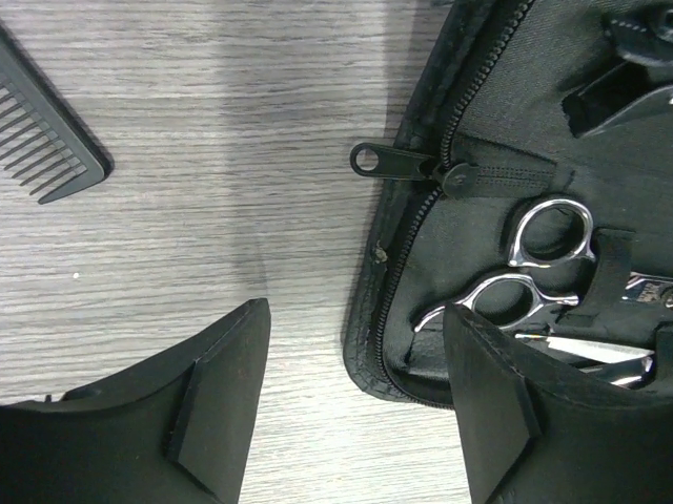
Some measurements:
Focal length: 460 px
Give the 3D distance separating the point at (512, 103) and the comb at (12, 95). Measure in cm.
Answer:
12.8 centimeters
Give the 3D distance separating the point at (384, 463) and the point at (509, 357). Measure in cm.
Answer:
14.2 centimeters
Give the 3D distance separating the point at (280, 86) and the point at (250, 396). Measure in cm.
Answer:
8.5 centimeters
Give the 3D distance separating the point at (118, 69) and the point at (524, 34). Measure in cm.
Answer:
10.1 centimeters
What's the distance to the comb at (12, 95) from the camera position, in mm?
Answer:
118 millimeters
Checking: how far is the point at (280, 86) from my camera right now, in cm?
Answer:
12.5 centimeters
